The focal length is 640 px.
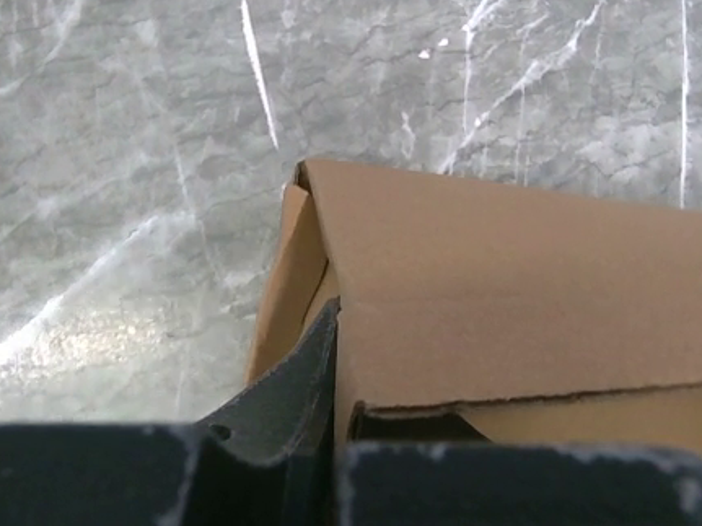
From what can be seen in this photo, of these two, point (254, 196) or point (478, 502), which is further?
point (254, 196)

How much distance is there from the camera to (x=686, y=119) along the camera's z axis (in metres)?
0.28

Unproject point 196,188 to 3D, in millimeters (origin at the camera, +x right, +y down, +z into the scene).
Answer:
(-56, -27, 234)

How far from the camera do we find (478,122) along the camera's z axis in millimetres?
260

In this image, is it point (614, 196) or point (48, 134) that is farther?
point (614, 196)

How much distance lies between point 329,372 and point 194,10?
0.19 metres

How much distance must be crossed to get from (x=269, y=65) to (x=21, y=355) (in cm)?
13.5

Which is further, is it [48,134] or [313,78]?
[313,78]

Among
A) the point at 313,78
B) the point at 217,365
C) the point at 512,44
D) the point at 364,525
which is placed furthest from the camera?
the point at 512,44

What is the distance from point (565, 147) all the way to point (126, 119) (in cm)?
17.6

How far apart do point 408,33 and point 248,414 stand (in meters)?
0.21

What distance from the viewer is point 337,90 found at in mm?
251

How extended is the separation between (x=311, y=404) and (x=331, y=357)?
0.068 ft

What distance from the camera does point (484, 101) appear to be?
262 millimetres

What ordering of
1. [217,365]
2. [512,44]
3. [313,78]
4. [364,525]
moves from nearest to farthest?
[364,525], [217,365], [313,78], [512,44]

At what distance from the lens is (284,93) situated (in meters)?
0.25

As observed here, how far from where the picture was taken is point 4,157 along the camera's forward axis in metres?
0.22

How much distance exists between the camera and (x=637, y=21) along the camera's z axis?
0.935 feet

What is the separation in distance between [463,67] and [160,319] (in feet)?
0.52

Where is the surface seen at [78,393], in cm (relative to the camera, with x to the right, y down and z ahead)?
(-8.9, 4.3, 21.5)

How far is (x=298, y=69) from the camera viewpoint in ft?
0.82

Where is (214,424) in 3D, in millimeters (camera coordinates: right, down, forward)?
(-17, 20, 81)

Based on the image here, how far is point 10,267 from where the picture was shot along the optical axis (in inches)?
8.55
